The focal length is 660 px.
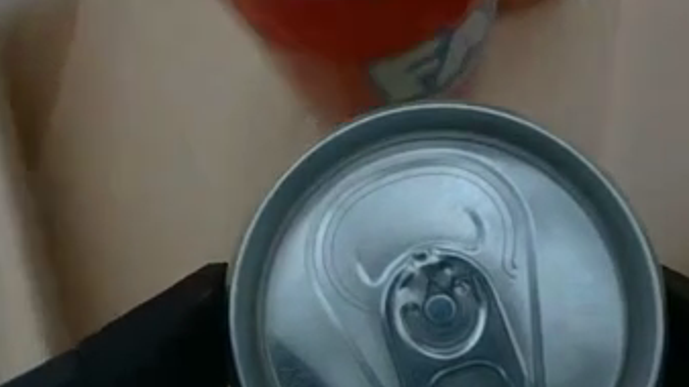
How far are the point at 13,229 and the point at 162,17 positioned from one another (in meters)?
0.099

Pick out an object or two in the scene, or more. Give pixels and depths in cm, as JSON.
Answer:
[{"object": "brushed aluminium lid", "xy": [445, 316], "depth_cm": 8.7}]

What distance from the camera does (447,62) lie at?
0.150m

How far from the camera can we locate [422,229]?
8.9 centimetres

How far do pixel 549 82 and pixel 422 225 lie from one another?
0.161 metres

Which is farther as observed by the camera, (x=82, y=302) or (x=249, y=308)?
(x=82, y=302)

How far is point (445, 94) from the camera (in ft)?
0.573

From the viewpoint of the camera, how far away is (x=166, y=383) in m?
0.077

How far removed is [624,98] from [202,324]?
0.188 metres

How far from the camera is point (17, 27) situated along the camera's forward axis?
0.883 feet

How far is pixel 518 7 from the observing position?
23.2 centimetres

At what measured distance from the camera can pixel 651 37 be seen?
0.749 ft

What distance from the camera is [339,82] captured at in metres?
0.148

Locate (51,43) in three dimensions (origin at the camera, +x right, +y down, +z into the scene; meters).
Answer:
(-0.116, -0.059, 0.265)

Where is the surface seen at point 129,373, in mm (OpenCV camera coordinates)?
(-22, 19, 69)

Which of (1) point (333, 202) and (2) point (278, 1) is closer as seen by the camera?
(1) point (333, 202)

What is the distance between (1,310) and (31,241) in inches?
0.90
